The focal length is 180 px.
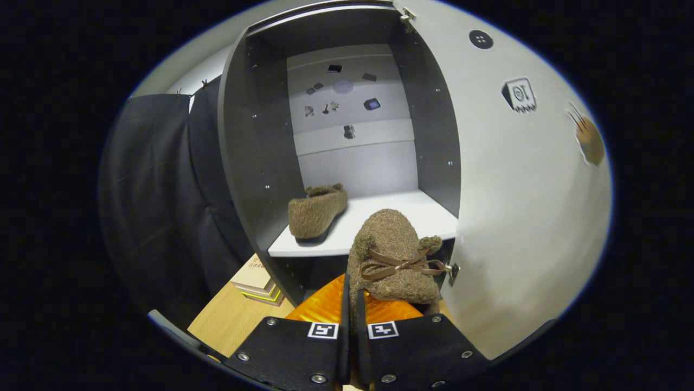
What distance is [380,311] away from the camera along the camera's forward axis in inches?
3.31

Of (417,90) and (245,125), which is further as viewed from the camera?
(417,90)

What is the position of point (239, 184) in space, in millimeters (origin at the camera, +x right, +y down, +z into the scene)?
(-170, -31, 227)

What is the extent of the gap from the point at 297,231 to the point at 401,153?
379mm

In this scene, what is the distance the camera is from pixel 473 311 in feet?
0.560

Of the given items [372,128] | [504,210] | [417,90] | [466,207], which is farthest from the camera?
[372,128]

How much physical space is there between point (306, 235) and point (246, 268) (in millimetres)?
454

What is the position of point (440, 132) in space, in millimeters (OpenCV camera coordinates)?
(169, -155, 290)

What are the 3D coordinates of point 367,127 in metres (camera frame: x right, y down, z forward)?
(0.042, -0.240, 0.456)

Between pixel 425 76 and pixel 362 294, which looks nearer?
pixel 362 294

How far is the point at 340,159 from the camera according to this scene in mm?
491

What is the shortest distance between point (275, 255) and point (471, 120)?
370 millimetres

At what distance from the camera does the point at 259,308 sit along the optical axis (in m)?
0.418

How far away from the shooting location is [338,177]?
0.511m

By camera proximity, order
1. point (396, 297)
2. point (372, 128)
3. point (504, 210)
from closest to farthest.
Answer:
point (396, 297) → point (504, 210) → point (372, 128)

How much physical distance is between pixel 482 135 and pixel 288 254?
0.336m

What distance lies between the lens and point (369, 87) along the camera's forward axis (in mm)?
411

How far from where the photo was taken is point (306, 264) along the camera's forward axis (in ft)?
1.415

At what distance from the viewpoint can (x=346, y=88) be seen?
16.31 inches

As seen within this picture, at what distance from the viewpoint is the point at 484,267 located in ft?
0.553

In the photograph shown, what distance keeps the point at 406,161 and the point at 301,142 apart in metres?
0.313

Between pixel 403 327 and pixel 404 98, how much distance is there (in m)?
0.561

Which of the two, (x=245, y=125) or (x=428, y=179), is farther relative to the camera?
(x=428, y=179)
